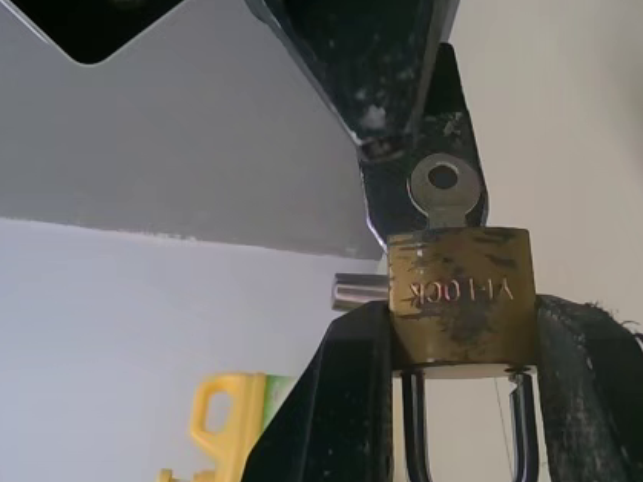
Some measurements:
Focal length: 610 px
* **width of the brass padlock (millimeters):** 23
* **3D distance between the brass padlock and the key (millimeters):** 27
